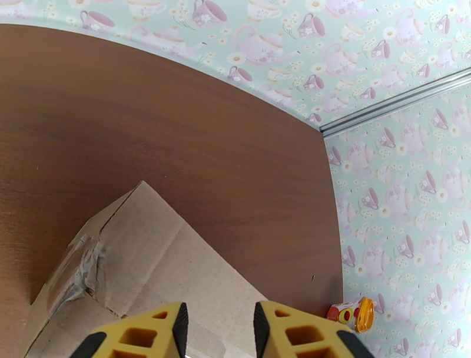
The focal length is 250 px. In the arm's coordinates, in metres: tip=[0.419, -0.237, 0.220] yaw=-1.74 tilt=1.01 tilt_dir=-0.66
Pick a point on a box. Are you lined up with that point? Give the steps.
Box: at (136, 259)
Spot straight below the gripper: (176, 298)
Offset right in the picture ≈ -0.024 m
Offset up in the picture ≈ 0.020 m
Picture right, in the arm's axes = (cos(yaw), sin(yaw)) = (cos(-1.74), sin(-1.74)) = (-0.168, -0.986)
Picture up, in the arm's axes = (-sin(yaw), cos(yaw)) = (0.986, -0.168)
Move = offset right × picture right + offset up × picture up = -0.024 × (-0.168, -0.986) + 0.020 × (0.986, -0.168) = (0.024, 0.020) m
Target = tip + move = (0.419, -0.237) + (0.024, 0.020) = (0.443, -0.217) m
Distance to move = √(0.024² + 0.020²) = 0.031 m
Lined up (within 0.02 m)? 0.031 ≥ 0.02, so no
